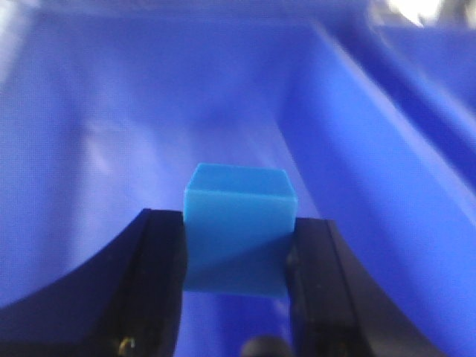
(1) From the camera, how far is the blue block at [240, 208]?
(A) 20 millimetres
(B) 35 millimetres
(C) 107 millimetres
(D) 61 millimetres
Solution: C
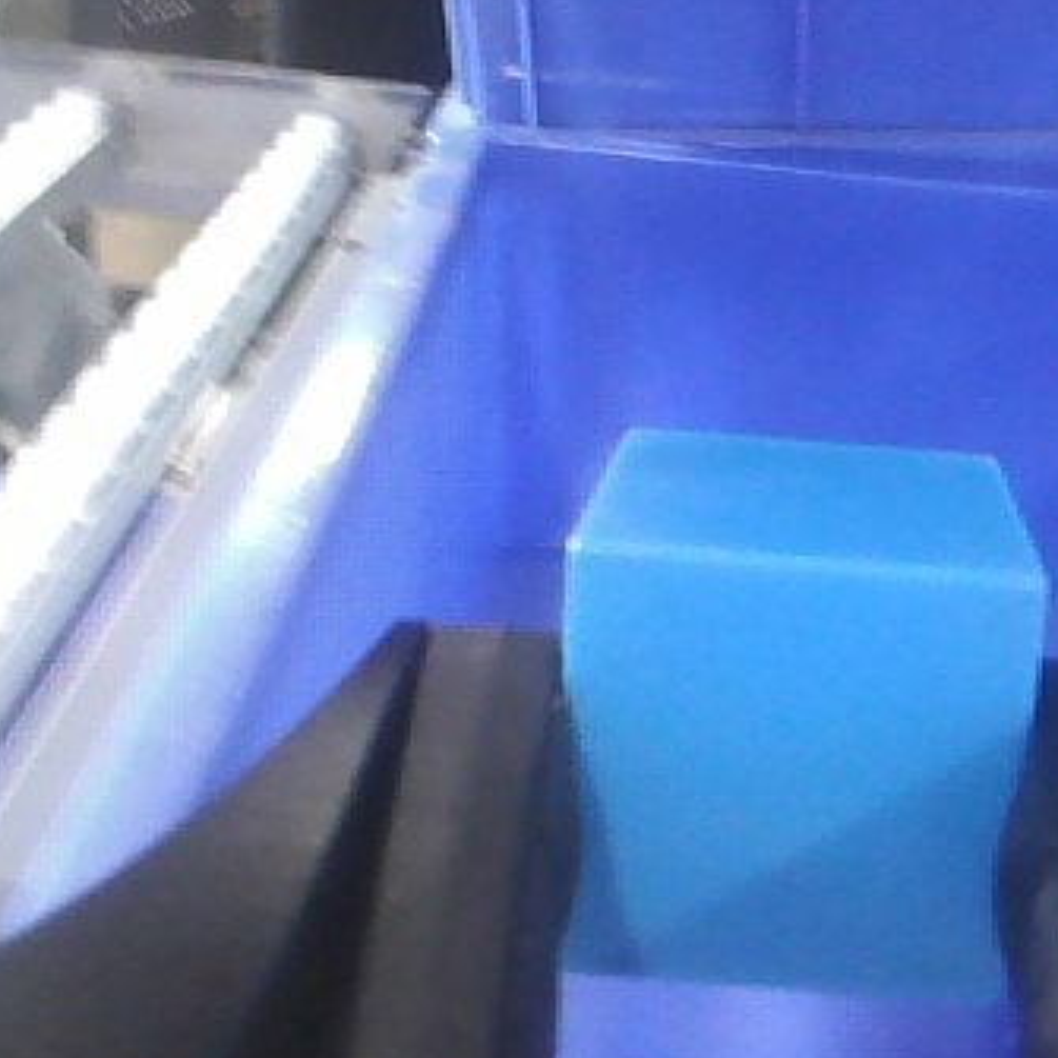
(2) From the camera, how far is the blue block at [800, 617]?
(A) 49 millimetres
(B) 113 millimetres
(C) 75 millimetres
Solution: B
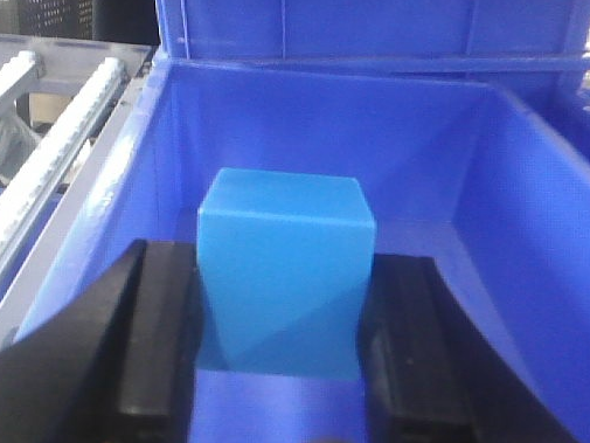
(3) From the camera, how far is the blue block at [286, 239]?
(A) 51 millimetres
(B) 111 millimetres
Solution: B
